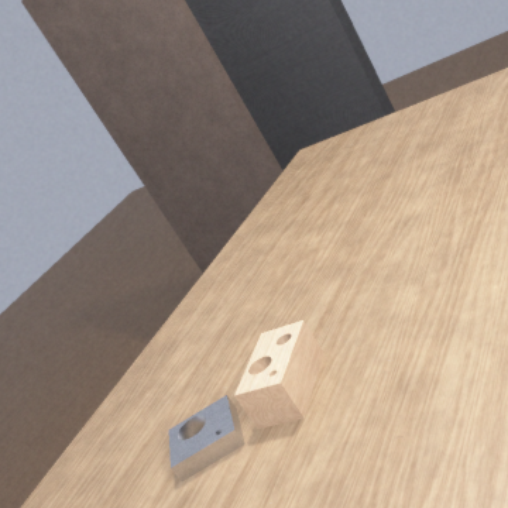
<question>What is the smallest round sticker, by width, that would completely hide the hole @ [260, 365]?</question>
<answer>about 3.3 cm</answer>
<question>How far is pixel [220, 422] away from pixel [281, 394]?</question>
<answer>about 9.9 cm</answer>
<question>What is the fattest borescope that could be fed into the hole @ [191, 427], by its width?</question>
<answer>about 4.2 cm</answer>
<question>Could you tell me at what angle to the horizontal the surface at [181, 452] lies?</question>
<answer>about 1°</answer>
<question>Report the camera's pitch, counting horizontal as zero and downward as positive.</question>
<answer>about 20°</answer>
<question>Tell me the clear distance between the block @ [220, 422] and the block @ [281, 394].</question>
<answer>about 2.0 cm</answer>
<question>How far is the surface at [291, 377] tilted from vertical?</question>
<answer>about 1°</answer>
